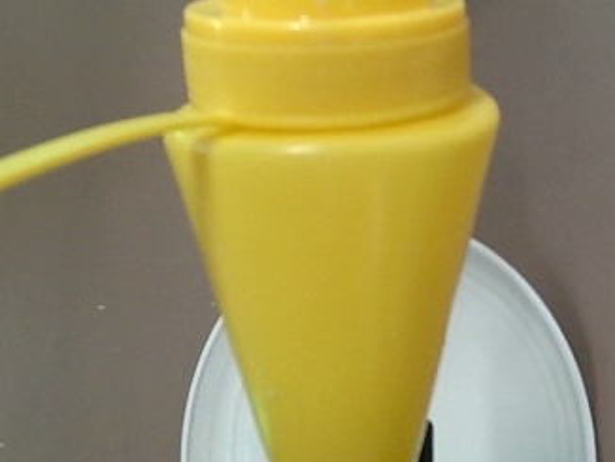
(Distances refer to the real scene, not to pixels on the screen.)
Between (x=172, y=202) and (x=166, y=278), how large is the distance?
0.046 meters

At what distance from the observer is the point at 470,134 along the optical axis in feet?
0.323

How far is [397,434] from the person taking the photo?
4.19 inches

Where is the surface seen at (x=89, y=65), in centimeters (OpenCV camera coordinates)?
(-14.9, -11.7, 53.4)

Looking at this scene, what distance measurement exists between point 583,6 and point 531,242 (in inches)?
4.47

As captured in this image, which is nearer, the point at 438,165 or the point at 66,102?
the point at 438,165

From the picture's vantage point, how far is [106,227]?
18.92 inches

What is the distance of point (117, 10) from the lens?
1.741 ft

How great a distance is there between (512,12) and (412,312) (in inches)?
11.06

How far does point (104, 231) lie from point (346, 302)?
0.407 metres

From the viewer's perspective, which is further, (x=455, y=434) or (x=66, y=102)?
(x=66, y=102)

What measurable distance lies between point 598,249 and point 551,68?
0.089m

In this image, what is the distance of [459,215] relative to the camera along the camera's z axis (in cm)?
10.0

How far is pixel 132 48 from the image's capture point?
0.510 metres

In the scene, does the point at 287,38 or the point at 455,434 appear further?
the point at 455,434

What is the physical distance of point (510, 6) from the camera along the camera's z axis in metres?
0.341

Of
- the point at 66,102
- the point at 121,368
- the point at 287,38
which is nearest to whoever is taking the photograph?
the point at 287,38

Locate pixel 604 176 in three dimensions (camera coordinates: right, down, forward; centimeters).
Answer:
(12.6, -2.3, 29.4)

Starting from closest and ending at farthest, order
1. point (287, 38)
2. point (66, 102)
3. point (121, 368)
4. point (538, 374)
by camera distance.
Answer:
point (287, 38)
point (538, 374)
point (121, 368)
point (66, 102)

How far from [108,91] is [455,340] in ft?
1.038

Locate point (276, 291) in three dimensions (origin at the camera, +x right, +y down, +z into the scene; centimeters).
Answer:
(-0.4, 0.8, 9.6)

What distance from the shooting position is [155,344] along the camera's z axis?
1.414 ft

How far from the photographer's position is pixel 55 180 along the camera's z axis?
524 millimetres
